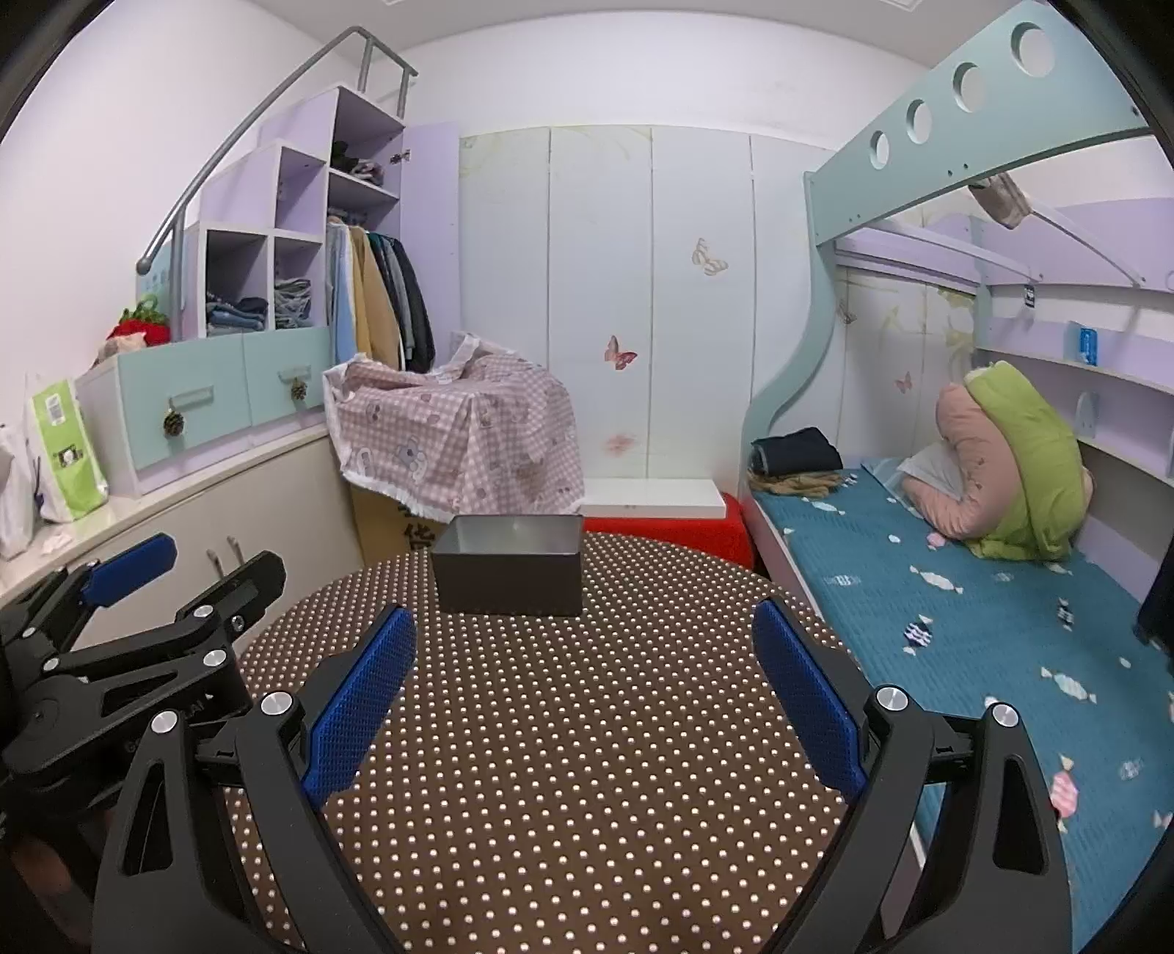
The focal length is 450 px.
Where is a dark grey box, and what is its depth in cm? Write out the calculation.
Position in the image: (491, 564)
Edges: (433, 565), (581, 565)
Size in the image = 581 - 433 = 148 px
True size: about 14.2 cm
Depth = focal length * true size / size in the image = 450 * 14.2 / 148 = 43.2 cm
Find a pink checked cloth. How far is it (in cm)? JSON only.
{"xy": [475, 435], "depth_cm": 105.8}
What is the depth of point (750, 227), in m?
1.464
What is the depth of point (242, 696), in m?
0.084
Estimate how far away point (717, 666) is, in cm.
34.5
